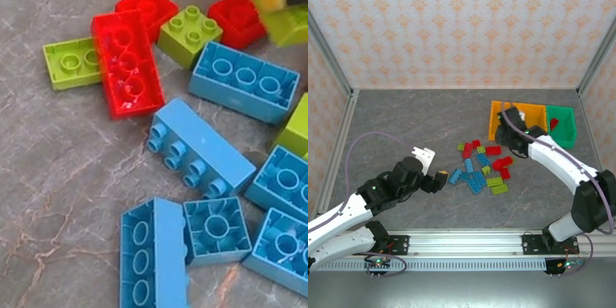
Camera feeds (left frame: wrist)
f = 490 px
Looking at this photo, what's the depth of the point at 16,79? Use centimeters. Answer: Maybe 32.4 centimeters.
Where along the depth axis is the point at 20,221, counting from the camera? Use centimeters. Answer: About 27.6 centimeters.
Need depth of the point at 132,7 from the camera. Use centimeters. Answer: The depth is 34.0 centimeters.
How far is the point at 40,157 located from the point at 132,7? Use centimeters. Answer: About 12.5 centimeters, straight-line.
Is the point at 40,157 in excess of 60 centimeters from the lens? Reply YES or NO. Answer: NO
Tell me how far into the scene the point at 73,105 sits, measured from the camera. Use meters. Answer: It's roughly 0.320 meters from the lens.
